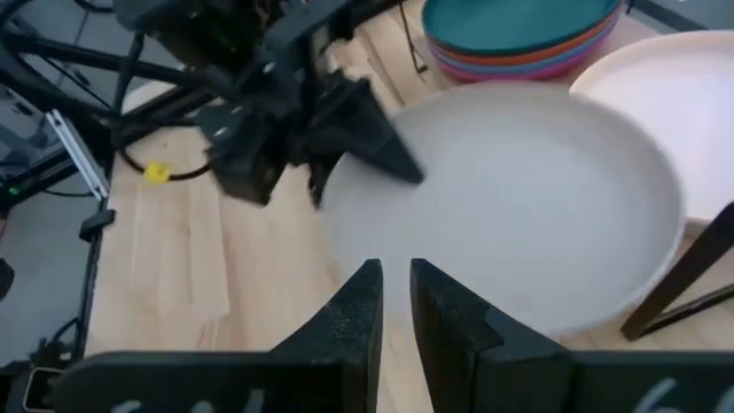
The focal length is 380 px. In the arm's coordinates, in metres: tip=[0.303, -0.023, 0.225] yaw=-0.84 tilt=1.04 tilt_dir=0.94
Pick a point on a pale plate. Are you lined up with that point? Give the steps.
Pale plate: at (554, 158)
Going straight down, the gripper lands at: (479, 406)
Offset right in the picture ≈ 0.083 m
Offset up in the picture ≈ 0.124 m
Picture right, in the arm's axes = (cos(yaw), sin(yaw)) = (cos(-0.84), sin(-0.84)) = (0.667, -0.745)
Picture up, in the arm's axes = (-sin(yaw), cos(yaw)) = (0.745, 0.667)
Move = offset right · picture right + offset up · picture up = 0.083 · (0.667, -0.745) + 0.124 · (0.745, 0.667) = (0.148, 0.021) m
Target = tip + move = (0.303, -0.023) + (0.148, 0.021) = (0.451, -0.002) m
Distance to move = √(0.148² + 0.021²) = 0.149 m
Lined up (within 0.02 m)? 0.149 ≥ 0.02, so no
